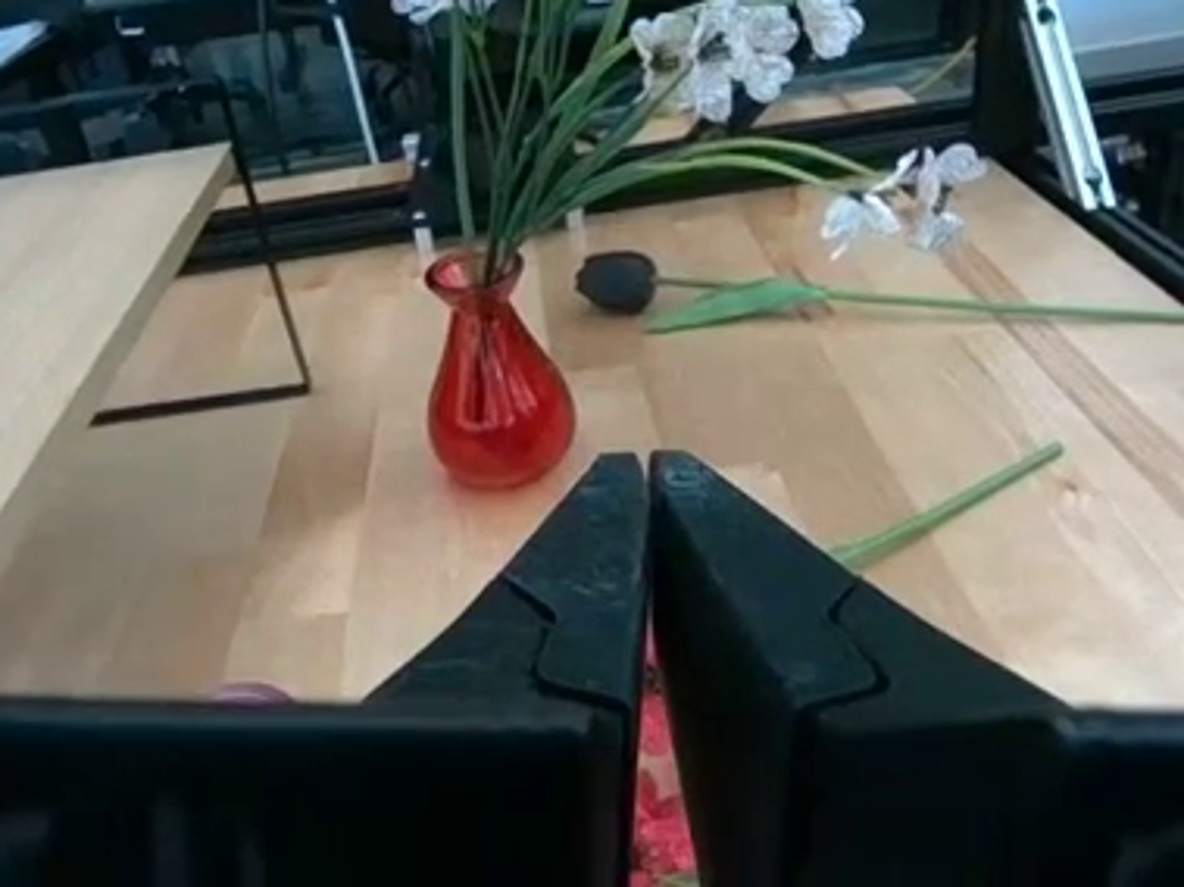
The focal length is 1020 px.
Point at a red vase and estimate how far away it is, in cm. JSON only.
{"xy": [492, 401], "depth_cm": 45.0}
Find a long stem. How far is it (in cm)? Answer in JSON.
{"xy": [1019, 310], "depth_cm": 53.8}
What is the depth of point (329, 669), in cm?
38.8
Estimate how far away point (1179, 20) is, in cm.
303.6
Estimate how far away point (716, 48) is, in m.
0.310
